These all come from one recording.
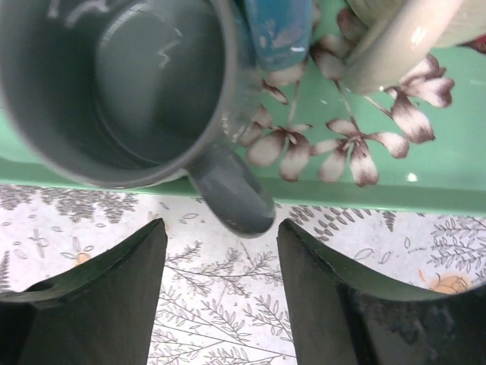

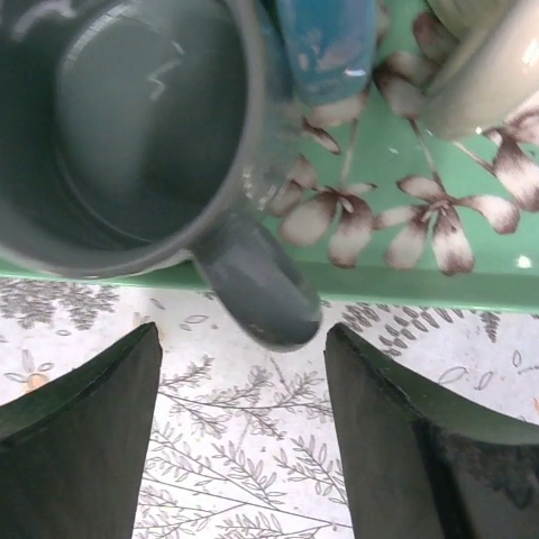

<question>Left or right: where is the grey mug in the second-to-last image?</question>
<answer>Left.</answer>
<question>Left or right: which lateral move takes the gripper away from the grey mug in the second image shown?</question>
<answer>Right.</answer>
